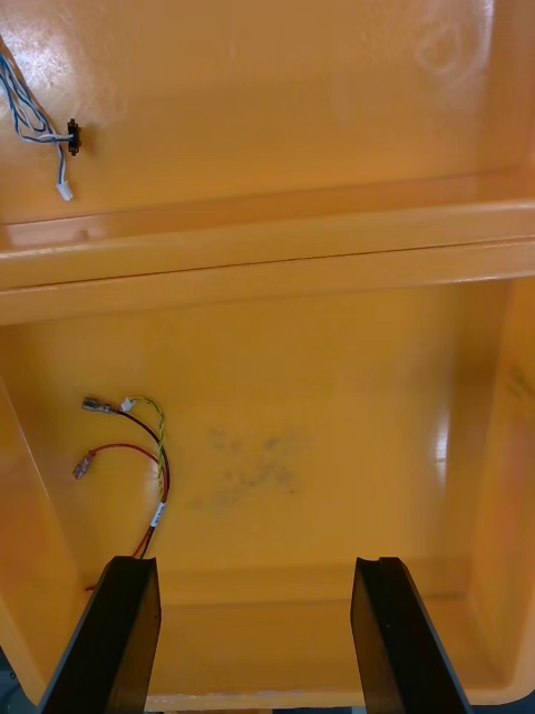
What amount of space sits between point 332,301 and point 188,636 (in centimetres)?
27.7

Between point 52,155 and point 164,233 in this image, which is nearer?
point 164,233

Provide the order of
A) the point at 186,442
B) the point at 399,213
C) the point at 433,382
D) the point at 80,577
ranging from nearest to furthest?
the point at 399,213
the point at 433,382
the point at 186,442
the point at 80,577

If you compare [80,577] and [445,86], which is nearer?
[445,86]

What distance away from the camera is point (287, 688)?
0.30m

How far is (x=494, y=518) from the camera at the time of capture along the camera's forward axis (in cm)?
28.2

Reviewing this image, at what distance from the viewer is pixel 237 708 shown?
0.30 meters

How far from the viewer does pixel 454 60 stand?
19.5 centimetres

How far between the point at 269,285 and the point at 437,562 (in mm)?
272

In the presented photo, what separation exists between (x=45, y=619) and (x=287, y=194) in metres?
0.31

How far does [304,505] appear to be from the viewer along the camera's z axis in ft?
1.00

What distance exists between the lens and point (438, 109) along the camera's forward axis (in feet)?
0.67

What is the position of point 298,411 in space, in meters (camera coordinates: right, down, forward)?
(0.025, 0.034, 0.273)

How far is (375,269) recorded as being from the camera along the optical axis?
17.2 centimetres

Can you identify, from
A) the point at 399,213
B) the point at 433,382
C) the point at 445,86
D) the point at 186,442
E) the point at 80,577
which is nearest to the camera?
the point at 399,213

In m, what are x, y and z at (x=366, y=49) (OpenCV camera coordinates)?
(0.048, -0.136, 0.193)

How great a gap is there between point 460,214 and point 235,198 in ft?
0.35

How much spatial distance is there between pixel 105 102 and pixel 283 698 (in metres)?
0.38

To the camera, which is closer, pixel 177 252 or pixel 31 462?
pixel 177 252

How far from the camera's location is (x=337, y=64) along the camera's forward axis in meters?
0.20

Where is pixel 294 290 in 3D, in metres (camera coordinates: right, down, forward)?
(0.015, -0.026, 0.176)

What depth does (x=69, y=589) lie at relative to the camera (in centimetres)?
32.8

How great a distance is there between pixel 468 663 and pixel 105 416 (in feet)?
0.98
